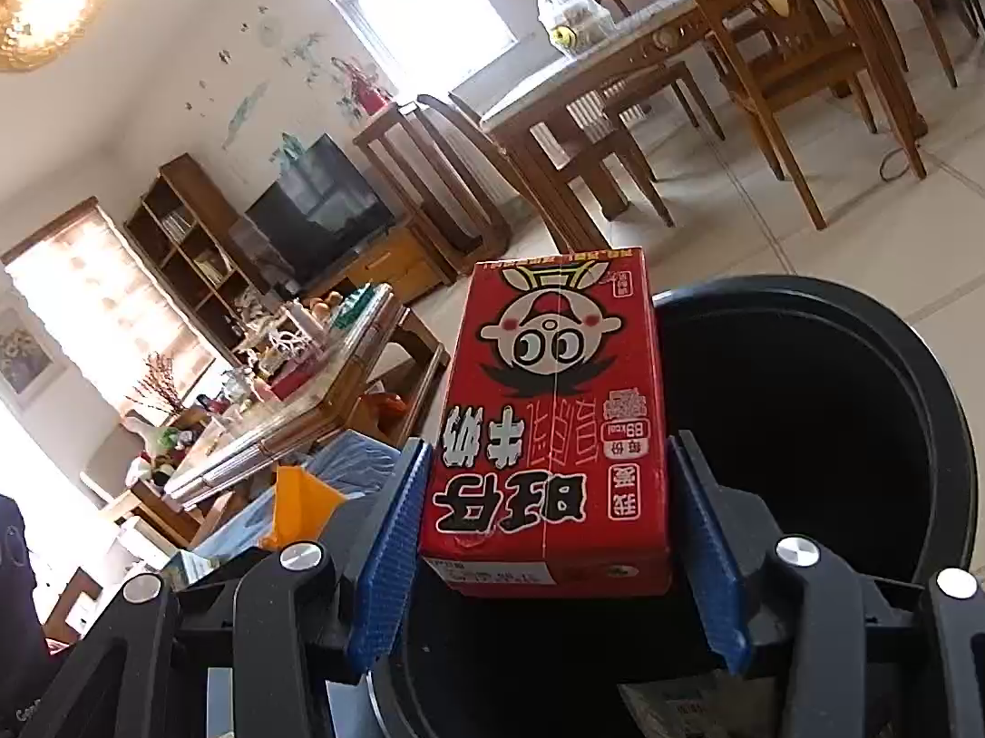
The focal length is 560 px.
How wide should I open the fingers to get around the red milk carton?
My estimate is 2.0 inches.

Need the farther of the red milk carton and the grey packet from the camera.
It's the grey packet.

